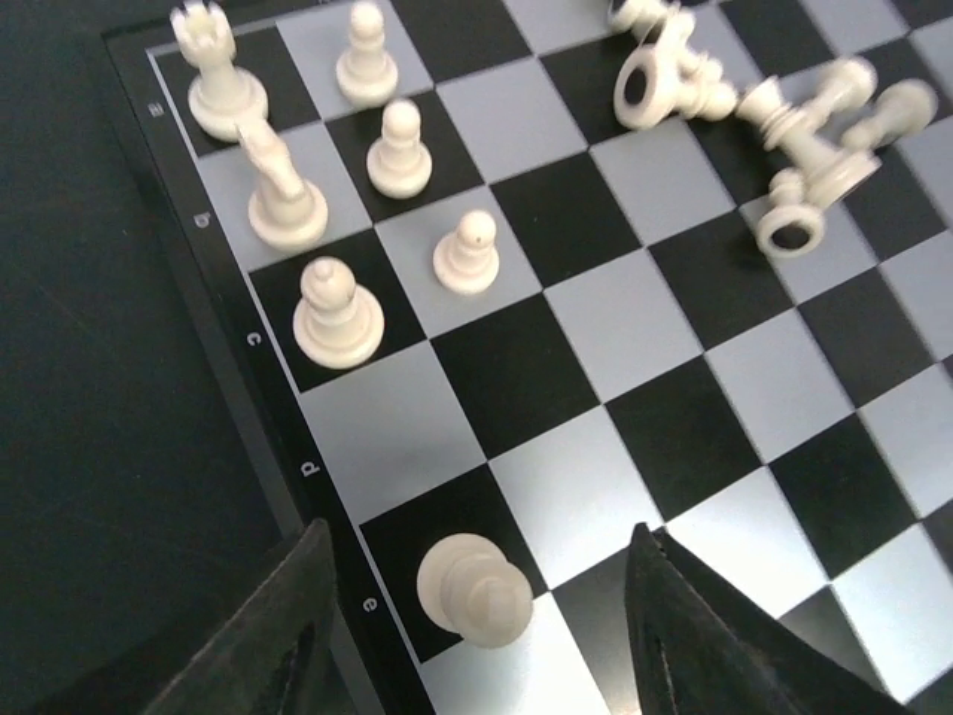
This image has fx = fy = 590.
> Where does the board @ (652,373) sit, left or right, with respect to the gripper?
right
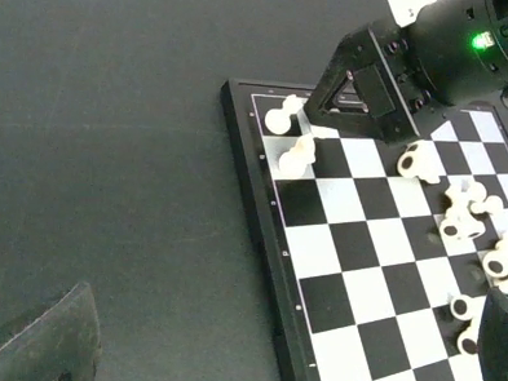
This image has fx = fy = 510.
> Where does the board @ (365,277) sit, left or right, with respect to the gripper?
right
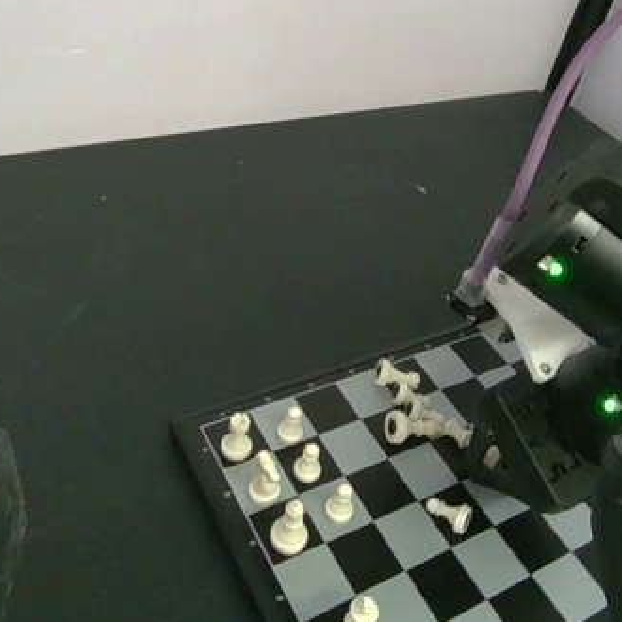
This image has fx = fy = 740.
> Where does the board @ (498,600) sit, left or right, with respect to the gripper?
right
